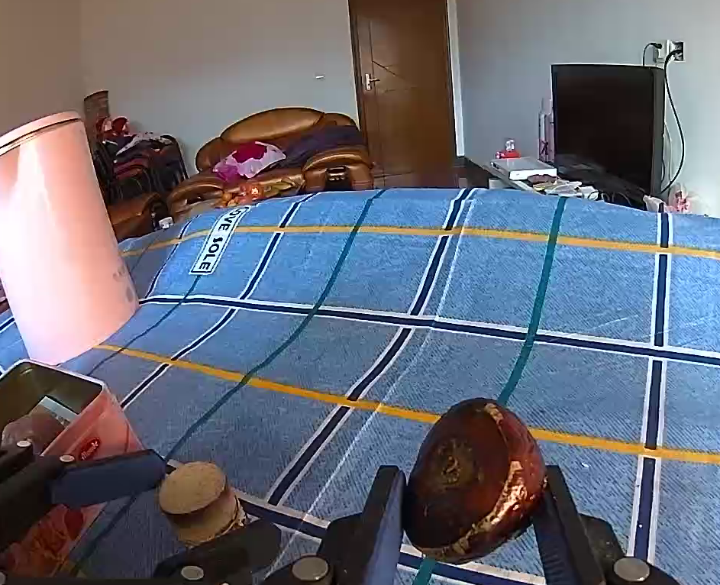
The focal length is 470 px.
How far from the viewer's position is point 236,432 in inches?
9.57

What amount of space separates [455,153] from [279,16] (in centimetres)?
216.0

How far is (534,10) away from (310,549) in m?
2.86

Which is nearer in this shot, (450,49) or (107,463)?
(107,463)

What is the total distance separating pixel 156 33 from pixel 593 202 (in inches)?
178.12

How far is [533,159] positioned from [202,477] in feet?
7.58

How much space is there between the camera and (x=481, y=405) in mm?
111

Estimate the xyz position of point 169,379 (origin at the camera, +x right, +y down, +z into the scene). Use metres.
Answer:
(-0.136, 0.055, 0.307)

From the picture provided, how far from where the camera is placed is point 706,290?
23.6 centimetres

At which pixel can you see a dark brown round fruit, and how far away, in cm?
(476, 482), 9.6 cm

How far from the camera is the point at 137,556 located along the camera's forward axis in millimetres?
176

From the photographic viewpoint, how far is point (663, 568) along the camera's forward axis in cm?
12.0

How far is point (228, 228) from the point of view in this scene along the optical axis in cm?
45.4

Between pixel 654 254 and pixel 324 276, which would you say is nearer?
pixel 654 254

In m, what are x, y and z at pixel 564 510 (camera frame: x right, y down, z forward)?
(0.041, 0.044, 0.081)

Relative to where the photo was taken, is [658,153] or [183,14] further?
[183,14]

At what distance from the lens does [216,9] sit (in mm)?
3542

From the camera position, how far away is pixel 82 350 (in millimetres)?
389
